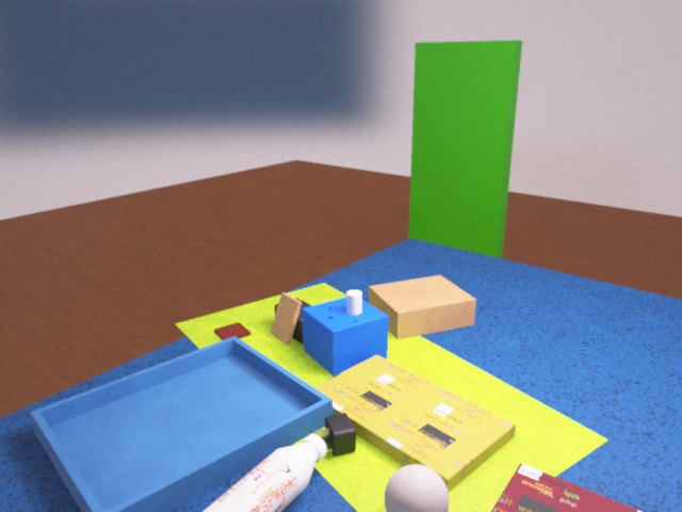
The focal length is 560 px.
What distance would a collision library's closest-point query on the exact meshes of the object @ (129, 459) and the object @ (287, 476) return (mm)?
33
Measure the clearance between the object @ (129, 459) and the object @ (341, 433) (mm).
16
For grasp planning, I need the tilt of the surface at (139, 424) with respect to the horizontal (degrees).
0
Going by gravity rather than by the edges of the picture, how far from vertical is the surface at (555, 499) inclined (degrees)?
90
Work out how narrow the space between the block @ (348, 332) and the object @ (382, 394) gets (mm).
9
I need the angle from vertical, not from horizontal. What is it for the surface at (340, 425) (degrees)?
90
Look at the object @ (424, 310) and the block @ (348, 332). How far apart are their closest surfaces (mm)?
51
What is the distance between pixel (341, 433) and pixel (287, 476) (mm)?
104
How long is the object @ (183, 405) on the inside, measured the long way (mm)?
286
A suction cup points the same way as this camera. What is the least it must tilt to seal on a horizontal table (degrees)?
70
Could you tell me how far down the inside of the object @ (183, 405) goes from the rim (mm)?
26
